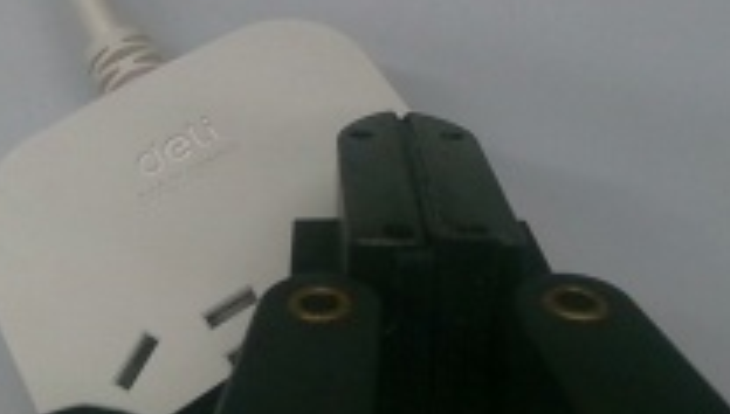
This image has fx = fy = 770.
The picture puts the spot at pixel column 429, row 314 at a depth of 3.1 in.
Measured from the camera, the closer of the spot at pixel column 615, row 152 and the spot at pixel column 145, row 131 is the spot at pixel column 145, row 131.
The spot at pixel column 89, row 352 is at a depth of 4.0 in.
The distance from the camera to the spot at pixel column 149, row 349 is 4.1 in.
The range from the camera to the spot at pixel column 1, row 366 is 5.1 in.
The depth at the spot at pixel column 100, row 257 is 4.2 in.
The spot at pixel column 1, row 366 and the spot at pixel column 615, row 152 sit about 4.8 in from each other.
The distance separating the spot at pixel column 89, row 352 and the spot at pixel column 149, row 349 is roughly 0.3 in.
